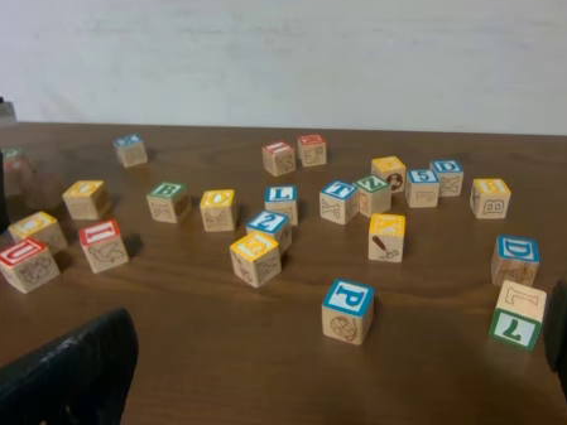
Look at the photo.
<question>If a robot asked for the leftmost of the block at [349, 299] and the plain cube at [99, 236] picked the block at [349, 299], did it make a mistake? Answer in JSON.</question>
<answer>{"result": "yes"}</answer>
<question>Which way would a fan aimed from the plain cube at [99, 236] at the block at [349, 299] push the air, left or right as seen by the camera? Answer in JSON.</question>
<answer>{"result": "right"}</answer>
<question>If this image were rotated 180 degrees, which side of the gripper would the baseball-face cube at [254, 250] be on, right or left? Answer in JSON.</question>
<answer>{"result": "right"}</answer>
